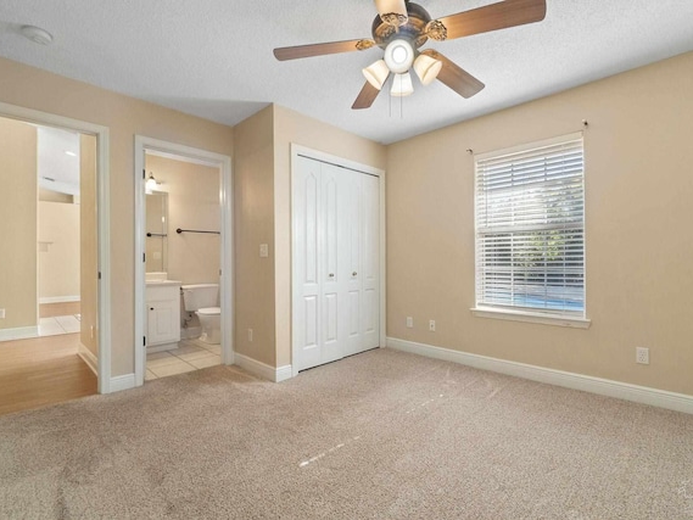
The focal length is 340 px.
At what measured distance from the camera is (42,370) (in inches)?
137

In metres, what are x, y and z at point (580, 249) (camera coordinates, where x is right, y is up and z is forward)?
(1.99, 0.09, 2.80)

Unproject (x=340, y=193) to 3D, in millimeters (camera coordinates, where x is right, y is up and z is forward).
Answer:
(-61, 748, 3770)

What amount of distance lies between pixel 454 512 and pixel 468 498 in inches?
4.9

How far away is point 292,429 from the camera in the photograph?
2.24 metres

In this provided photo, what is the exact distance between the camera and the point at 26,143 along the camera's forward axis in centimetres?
489

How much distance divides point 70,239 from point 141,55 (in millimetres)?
8449

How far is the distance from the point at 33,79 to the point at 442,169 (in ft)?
11.8

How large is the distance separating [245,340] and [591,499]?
2979 millimetres

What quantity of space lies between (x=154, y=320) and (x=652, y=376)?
487 cm

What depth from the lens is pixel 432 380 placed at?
308 cm

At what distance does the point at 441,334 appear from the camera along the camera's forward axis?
3.72 metres

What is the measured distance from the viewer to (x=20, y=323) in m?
4.85

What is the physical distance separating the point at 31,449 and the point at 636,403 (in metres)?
4.06

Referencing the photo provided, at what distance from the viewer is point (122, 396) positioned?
2825 millimetres

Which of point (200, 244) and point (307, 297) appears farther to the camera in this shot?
point (200, 244)

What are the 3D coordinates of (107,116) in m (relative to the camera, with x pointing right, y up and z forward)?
(-2.01, 1.21, 2.92)

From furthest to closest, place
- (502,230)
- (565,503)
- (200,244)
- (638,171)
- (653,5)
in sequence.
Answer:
1. (200,244)
2. (502,230)
3. (638,171)
4. (653,5)
5. (565,503)

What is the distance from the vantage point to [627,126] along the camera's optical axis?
8.33 ft

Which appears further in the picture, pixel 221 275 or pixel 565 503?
pixel 221 275

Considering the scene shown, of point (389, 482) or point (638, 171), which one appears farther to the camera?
point (638, 171)

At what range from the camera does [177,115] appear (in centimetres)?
332

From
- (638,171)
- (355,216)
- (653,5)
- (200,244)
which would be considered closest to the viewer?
(653,5)
